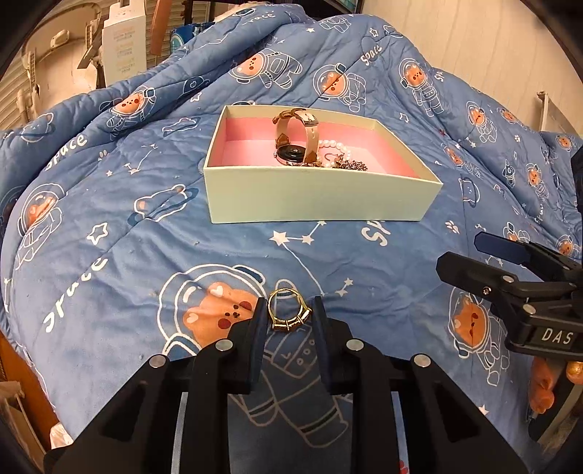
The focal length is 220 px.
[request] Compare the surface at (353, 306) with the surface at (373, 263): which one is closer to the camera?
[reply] The surface at (353, 306) is closest.
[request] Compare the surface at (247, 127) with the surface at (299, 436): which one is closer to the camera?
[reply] The surface at (299, 436) is closest.
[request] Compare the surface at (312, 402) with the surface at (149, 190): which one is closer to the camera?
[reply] The surface at (312, 402) is closest.
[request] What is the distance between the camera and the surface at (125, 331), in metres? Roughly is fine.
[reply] Depth: 0.09 m.
